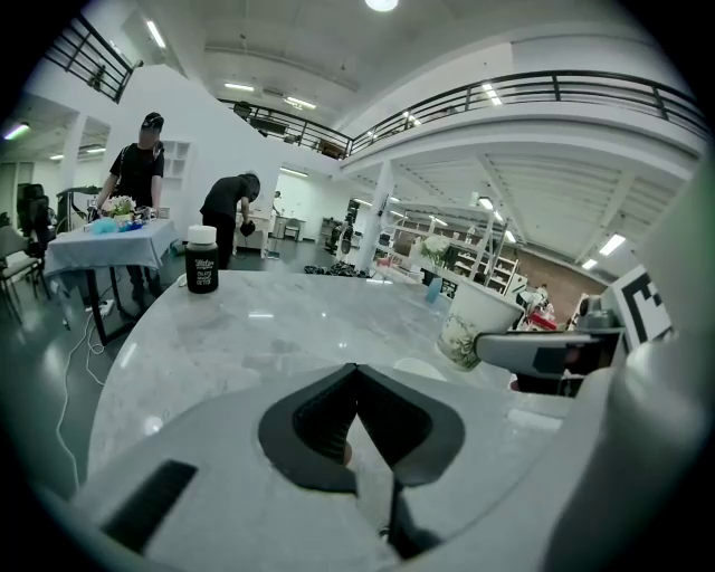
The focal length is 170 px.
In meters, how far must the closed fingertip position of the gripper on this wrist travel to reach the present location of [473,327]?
0.102

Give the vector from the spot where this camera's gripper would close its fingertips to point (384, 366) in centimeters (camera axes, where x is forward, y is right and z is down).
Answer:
(18.7, 4.4, 10.8)

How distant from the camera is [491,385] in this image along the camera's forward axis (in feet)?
0.930

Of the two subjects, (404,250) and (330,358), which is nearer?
(330,358)

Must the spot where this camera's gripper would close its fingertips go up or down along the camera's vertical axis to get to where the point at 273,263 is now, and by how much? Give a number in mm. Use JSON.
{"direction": "up", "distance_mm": 387}

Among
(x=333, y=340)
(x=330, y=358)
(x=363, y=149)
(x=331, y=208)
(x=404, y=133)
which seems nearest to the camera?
(x=330, y=358)

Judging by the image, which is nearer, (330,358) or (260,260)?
(330,358)

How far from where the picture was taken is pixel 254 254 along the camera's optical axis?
2.959 m

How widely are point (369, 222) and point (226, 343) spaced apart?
10.401 feet

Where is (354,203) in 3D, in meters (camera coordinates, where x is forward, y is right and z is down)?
(5.418, -0.083, -2.648)

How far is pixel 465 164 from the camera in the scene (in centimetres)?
231.0

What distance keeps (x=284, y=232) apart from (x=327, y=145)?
3.151m

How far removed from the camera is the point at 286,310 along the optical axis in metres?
0.391

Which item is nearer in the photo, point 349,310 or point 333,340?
point 333,340

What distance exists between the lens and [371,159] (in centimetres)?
321.3

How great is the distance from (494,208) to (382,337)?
1891 millimetres

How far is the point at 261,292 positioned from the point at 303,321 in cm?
16.8

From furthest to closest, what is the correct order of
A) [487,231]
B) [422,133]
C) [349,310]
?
[422,133]
[487,231]
[349,310]

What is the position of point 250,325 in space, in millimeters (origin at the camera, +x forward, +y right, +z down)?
(301, -213, 88)

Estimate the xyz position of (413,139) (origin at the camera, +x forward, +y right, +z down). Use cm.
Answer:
(217.3, 91.7, -231.4)

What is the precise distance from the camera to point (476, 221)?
209.8 centimetres

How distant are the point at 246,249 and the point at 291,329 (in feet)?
10.970

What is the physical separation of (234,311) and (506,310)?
17.79 inches

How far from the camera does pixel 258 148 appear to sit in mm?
2394

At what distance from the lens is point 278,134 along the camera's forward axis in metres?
3.557

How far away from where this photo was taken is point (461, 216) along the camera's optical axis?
6.863 ft

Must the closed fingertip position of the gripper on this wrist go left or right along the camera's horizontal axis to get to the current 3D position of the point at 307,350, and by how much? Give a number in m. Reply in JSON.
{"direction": "left", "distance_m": 0.098}
